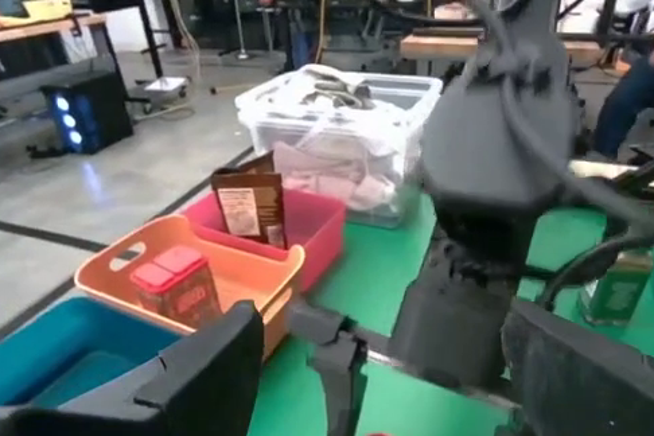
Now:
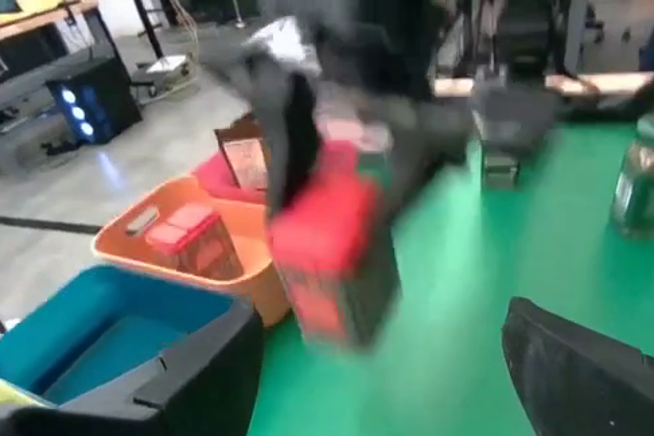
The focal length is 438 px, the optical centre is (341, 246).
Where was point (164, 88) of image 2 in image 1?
[160, 107]
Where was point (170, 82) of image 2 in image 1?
[166, 102]
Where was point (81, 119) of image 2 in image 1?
[71, 127]
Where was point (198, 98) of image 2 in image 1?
[191, 121]
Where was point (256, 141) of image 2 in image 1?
[251, 191]
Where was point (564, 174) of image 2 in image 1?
[538, 254]
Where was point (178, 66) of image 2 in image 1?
[176, 88]
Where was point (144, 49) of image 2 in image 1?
[145, 66]
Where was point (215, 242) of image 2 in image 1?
[199, 287]
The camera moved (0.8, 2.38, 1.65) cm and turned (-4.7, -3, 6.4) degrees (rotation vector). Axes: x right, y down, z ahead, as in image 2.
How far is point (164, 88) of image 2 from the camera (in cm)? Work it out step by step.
Match in image 1: (160, 107)
Lens distortion: small
With the camera's turn undone = (160, 107) rotated by (4.7, 3, -6.4) degrees = (165, 90)
Shift in y = 90 - 88 = 2 px, too small to triangulate
Estimated depth ≈ 472.9 cm
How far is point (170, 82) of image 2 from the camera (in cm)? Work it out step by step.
Match in image 1: (166, 102)
Lens distortion: small
With the camera's turn undone = (166, 102) rotated by (4.7, 3, -6.4) degrees = (170, 84)
Shift in y = 84 - 82 = 2 px, too small to triangulate
Estimated depth ≈ 476.4 cm
